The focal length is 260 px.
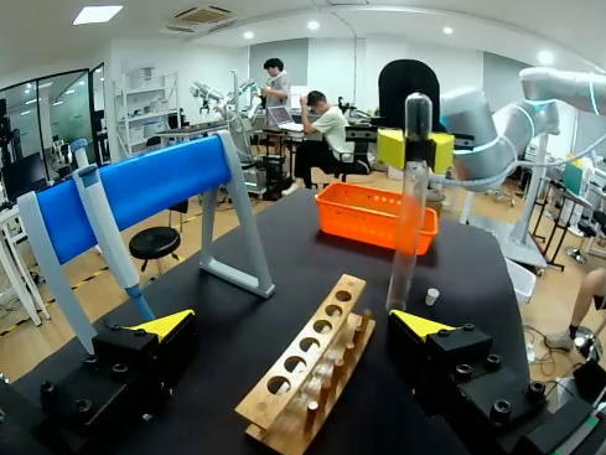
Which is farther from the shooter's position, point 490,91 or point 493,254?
point 490,91

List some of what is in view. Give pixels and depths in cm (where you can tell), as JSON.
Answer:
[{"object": "pipette", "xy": [110, 244], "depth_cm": 18.8}, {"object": "tube", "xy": [408, 207]}, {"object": "rack", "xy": [309, 368], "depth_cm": 23.3}]

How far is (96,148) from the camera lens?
13.400 ft

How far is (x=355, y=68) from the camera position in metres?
4.618

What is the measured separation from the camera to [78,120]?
3.538 meters

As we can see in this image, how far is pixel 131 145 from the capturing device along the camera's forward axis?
11.554ft

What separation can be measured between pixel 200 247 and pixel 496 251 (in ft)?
6.307

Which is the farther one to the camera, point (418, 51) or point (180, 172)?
point (418, 51)

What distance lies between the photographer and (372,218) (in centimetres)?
56.8

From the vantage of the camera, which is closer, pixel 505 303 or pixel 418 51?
pixel 505 303

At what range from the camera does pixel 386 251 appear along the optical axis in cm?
58.2

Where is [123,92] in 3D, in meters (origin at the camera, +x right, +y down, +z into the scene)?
(-2.852, -2.149, 3.060)

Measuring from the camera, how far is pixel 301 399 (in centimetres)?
26.5

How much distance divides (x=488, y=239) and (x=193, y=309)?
2.534ft

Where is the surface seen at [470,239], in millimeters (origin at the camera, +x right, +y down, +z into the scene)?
(470, 38, 632)

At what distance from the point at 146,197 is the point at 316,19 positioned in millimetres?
4649

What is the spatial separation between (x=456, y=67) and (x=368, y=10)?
7.054 ft

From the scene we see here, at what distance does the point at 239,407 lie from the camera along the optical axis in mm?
190
